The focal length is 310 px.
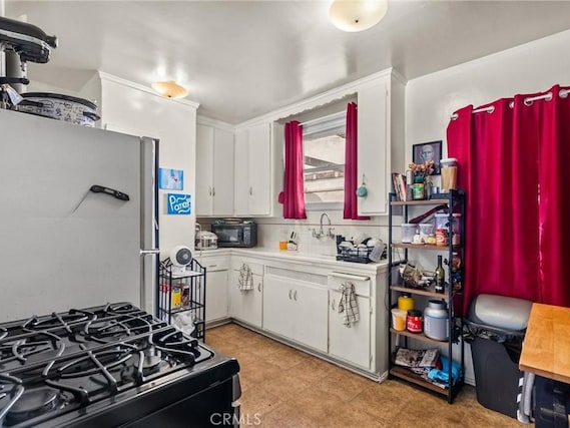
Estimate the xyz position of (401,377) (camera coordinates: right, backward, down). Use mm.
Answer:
(891, -2409, 1252)

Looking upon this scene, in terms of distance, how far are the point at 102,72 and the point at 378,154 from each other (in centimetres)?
245

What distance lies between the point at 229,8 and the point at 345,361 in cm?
267

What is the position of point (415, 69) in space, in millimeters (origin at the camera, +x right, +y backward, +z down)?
(1068, -2580, -1185)

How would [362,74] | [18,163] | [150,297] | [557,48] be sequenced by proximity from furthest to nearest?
[362,74] > [557,48] > [150,297] > [18,163]

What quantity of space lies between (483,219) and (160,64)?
109 inches

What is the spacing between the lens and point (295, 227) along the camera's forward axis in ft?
12.1

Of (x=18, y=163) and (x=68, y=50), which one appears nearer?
(x=18, y=163)

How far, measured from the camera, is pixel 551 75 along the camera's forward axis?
6.93 ft

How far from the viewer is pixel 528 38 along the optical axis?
2.13 metres

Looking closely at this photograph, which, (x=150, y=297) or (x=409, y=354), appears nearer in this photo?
(x=150, y=297)

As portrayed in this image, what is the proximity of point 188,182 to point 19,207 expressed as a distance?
7.75 feet

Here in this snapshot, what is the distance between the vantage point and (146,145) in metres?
1.37

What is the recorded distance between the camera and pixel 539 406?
3.65ft

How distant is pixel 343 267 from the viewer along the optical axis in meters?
2.61

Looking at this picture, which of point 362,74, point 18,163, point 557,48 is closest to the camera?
point 18,163

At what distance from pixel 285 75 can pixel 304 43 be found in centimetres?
53

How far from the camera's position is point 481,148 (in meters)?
2.33

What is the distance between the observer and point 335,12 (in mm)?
1653

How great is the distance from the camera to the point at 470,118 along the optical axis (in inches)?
92.7

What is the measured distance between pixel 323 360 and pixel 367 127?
2083 millimetres

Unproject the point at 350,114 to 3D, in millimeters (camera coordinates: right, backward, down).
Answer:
(617, -2970, -942)

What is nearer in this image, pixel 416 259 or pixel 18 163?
pixel 18 163
